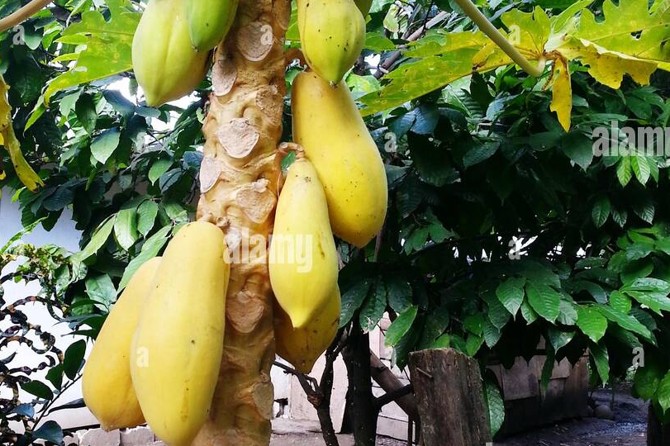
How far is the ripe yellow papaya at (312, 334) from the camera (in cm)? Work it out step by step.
Endpoints: (338, 288), (299, 372)
Physical size ≈ 12.6 cm
Size in pixels = √((338 - 299)² + (372 - 288)²) = 93 px
Focal length ≈ 780 px
Depth = focal length · physical size / size in pixels = 780 · 12.6 / 93 = 105.7 cm
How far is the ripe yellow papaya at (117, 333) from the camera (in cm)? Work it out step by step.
Endpoints: (143, 263), (127, 429)
Physical size ≈ 22.7 cm
Size in pixels = √((143 - 127)² + (429 - 263)²) = 167 px
Depth = focal length · physical size / size in pixels = 780 · 22.7 / 167 = 106.0 cm
